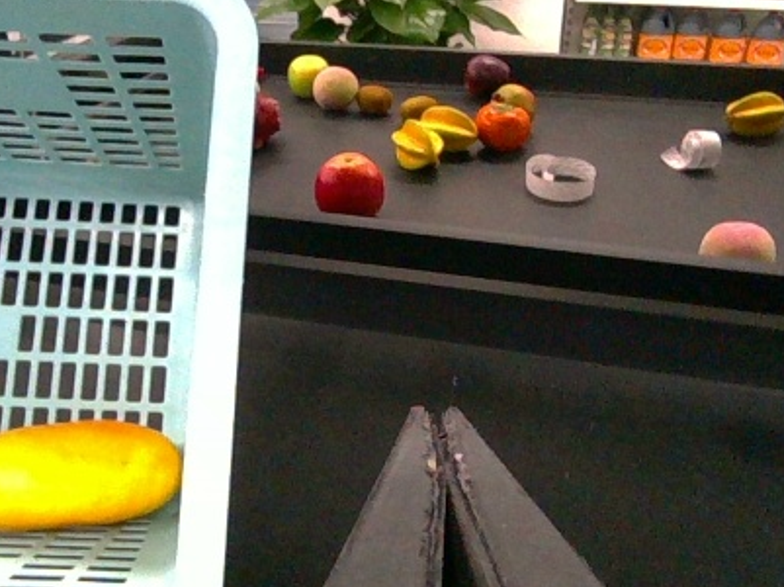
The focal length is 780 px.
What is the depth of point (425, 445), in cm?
8.9
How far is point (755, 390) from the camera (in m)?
0.721
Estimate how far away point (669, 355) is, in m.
0.740
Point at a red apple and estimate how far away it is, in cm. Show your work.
Position in the image: (348, 184)
Edges: (317, 179), (383, 186)
Apparent size = √((383 − 317)² + (186 − 179)²) = 66 px
True size ≈ 8.8 cm
Distance = focal length × true size ÷ apparent size = 780 × 8.8 ÷ 66 = 104.0 cm
